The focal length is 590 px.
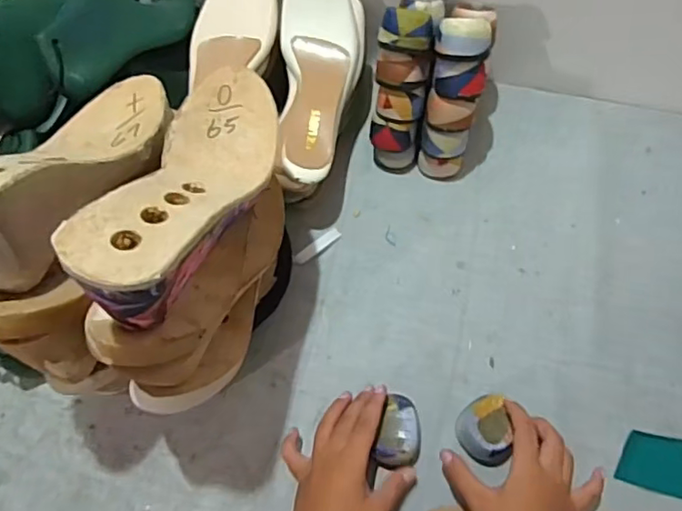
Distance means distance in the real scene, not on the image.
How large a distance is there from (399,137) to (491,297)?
0.657ft

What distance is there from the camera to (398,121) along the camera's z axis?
0.629 m

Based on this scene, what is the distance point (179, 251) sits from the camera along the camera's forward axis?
0.325 meters

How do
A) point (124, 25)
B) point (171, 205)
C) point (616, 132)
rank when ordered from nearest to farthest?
1. point (171, 205)
2. point (124, 25)
3. point (616, 132)

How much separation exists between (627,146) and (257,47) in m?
0.450

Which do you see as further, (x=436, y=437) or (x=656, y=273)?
(x=656, y=273)

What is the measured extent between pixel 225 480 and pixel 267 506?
4.7cm

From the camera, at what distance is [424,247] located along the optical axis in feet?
2.172

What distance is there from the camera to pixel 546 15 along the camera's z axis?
0.632 m

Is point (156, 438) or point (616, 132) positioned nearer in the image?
point (156, 438)

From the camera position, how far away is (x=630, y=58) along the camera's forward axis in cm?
68.7

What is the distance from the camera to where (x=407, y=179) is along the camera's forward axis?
694 millimetres

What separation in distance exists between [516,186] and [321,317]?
275 mm

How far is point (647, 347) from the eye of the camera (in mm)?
616

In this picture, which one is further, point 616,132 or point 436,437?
point 616,132

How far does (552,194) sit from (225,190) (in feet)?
1.418

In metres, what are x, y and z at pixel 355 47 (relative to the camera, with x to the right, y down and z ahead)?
(0.015, -0.226, 0.634)

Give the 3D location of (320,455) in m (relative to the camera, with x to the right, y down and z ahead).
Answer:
(-0.018, 0.179, 0.537)

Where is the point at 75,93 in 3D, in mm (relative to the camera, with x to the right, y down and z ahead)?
(-270, -165, 592)

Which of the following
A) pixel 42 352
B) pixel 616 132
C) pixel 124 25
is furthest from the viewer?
pixel 616 132

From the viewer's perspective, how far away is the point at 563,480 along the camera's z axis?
509 millimetres

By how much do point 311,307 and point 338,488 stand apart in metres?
0.194

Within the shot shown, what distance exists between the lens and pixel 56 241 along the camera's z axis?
302 millimetres
